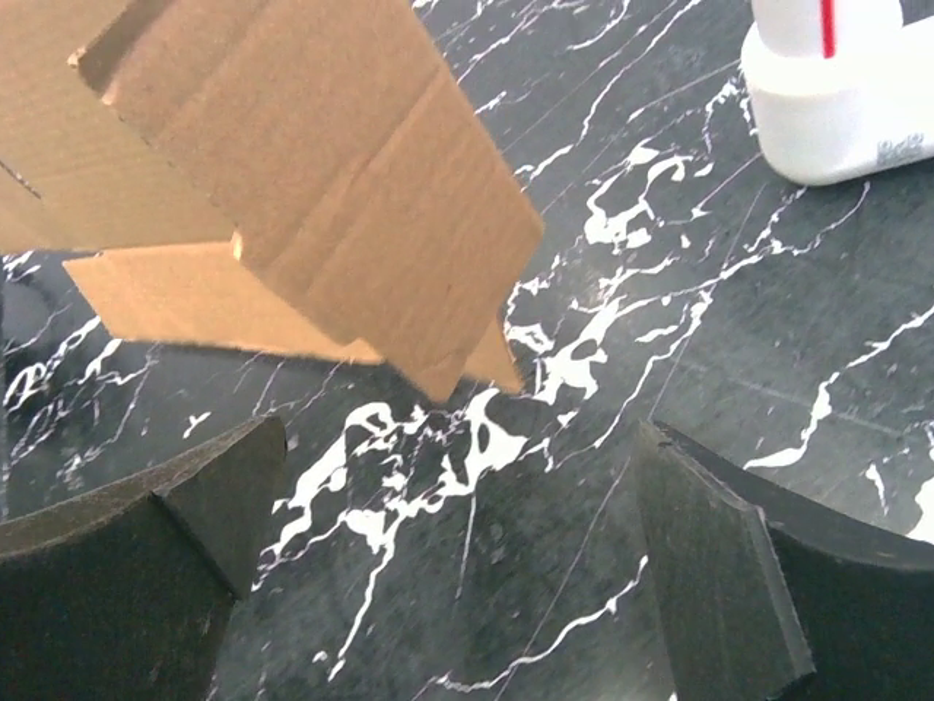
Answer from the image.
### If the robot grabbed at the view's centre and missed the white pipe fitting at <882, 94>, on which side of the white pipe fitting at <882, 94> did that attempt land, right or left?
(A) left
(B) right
A

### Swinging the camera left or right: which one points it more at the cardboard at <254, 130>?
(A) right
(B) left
B

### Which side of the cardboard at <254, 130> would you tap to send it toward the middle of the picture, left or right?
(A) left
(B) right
A

